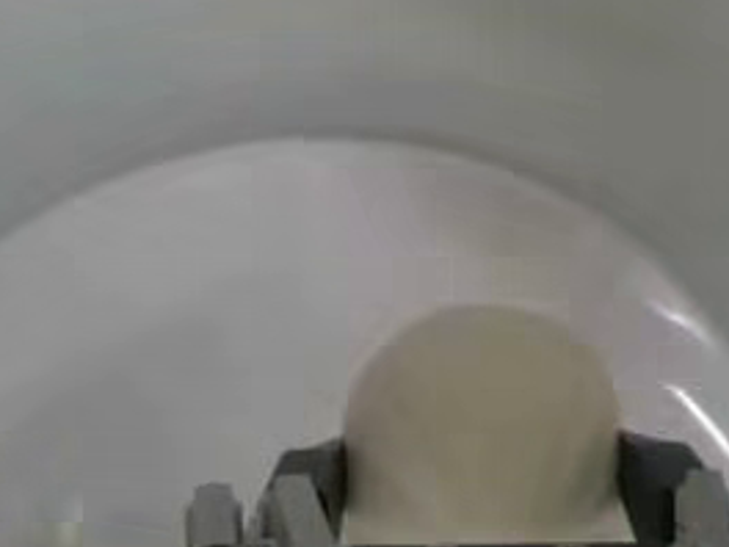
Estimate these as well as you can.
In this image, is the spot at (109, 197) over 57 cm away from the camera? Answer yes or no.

no

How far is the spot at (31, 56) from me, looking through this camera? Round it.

27 cm

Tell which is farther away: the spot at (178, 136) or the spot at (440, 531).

the spot at (178, 136)

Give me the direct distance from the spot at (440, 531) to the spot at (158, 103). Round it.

15 cm

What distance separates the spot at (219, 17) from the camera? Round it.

28 cm

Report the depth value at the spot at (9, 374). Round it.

26 cm

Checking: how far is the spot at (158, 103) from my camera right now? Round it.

28 cm

